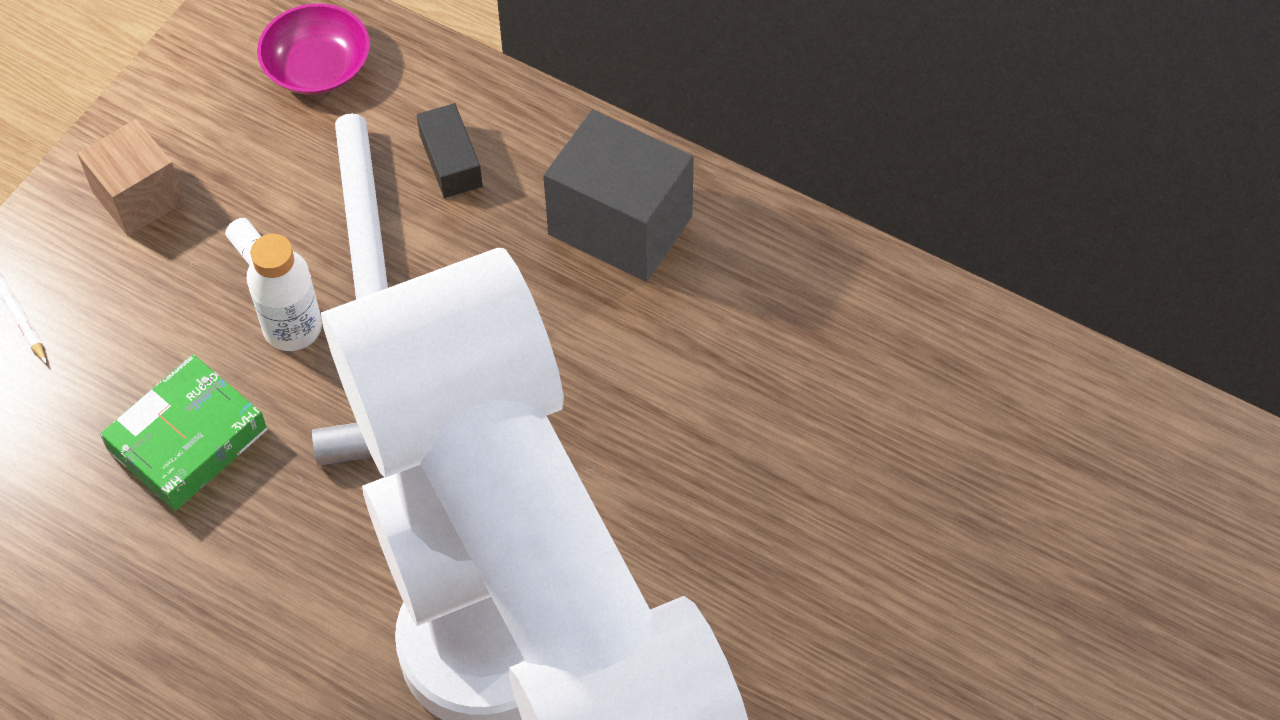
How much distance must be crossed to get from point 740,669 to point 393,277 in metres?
0.417

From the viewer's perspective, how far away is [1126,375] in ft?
5.257

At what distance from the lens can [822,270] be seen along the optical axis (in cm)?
165.3

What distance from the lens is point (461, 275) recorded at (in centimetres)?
110.4

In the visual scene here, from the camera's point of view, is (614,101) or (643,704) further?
(614,101)

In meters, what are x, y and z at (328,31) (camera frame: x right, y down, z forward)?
(-0.258, -0.272, 1.768)

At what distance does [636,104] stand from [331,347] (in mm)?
1313

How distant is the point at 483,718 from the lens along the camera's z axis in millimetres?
1443

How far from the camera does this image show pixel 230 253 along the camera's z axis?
1.666 metres

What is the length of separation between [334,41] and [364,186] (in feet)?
0.545

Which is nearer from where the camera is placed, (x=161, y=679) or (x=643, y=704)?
(x=643, y=704)

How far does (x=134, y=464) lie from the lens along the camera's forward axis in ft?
5.054

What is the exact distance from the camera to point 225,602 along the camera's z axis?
1.514 meters

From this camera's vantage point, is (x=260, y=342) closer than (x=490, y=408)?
No

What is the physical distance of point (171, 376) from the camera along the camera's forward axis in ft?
5.175

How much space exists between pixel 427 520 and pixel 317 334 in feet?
1.384

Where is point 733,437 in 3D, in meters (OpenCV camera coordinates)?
(0.069, 0.057, 1.578)
